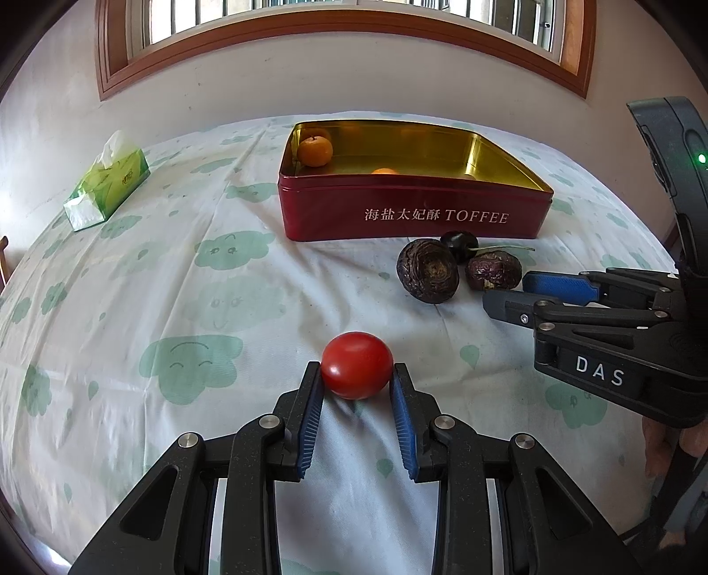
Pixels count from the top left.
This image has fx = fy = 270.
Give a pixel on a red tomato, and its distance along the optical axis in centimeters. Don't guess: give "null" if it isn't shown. (356, 365), 11 cm
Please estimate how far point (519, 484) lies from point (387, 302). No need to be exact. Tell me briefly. Roughly 12 cm.
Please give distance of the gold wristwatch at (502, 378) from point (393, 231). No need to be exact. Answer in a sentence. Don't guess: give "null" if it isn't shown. null
